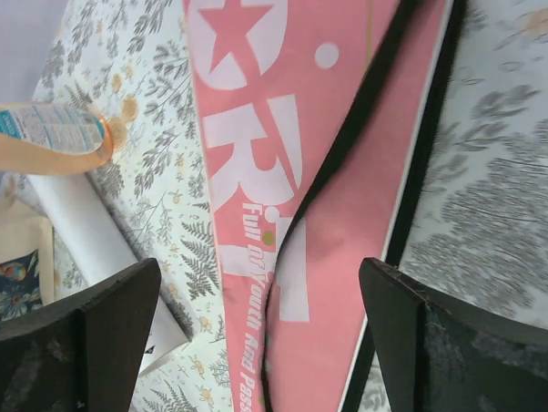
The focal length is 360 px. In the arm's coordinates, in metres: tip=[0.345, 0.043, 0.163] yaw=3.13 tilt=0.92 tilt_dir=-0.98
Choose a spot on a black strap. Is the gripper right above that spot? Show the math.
Black strap: pixel (376, 77)
Going straight down, the gripper lands at: (368, 226)
Error right in the picture ≈ 0.005 m
Error up in the picture ≈ 0.097 m
Picture right, in the arm's axes = (cos(yaw), sin(yaw)) = (cos(3.13), sin(3.13)) = (-1.000, 0.012)
Picture up, in the arm's axes = (-sin(yaw), cos(yaw)) = (-0.012, -1.000)
Move = error right × picture right + error up × picture up = 0.005 × (-1.000, 0.012) + 0.097 × (-0.012, -1.000) = (-0.006, -0.097) m
New position = tip + move = (0.345, 0.043) + (-0.006, -0.097) = (0.339, -0.054) m
Distance to move = √((-0.006)² + (-0.097)²) = 0.097 m
Lined up (within 0.02 m)? 0.097 ≥ 0.02, so no
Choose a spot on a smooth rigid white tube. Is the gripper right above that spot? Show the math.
Smooth rigid white tube: pixel (100, 252)
Going straight down, the gripper lands at: (368, 226)
Error right in the picture ≈ -0.301 m
Error up in the picture ≈ -0.054 m
Picture right, in the arm's axes = (cos(yaw), sin(yaw)) = (cos(3.13), sin(3.13)) = (-1.000, 0.012)
Picture up, in the arm's axes = (-sin(yaw), cos(yaw)) = (-0.012, -1.000)
Move = error right × picture right + error up × picture up = -0.301 × (-1.000, 0.012) + (-0.054) × (-0.012, -1.000) = (0.302, 0.050) m
New position = tip + move = (0.345, 0.043) + (0.302, 0.050) = (0.647, 0.093) m
Distance to move = √(0.302² + 0.050²) = 0.306 m
Lined up (within 0.02 m)? 0.306 ≥ 0.02, so no
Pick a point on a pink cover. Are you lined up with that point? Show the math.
Pink cover: pixel (279, 64)
Going straight down, the gripper lands at: (368, 226)
Error right in the picture ≈ -0.062 m
Error up in the picture ≈ 0.114 m
Picture right, in the arm's axes = (cos(yaw), sin(yaw)) = (cos(3.13), sin(3.13)) = (-1.000, 0.012)
Picture up, in the arm's axes = (-sin(yaw), cos(yaw)) = (-0.012, -1.000)
Move = error right × picture right + error up × picture up = -0.062 × (-1.000, 0.012) + 0.114 × (-0.012, -1.000) = (0.061, -0.115) m
New position = tip + move = (0.345, 0.043) + (0.061, -0.115) = (0.406, -0.072) m
Distance to move = √(0.061² + (-0.115)²) = 0.130 m
Lined up (within 0.02 m)? 0.130 ≥ 0.02, so no
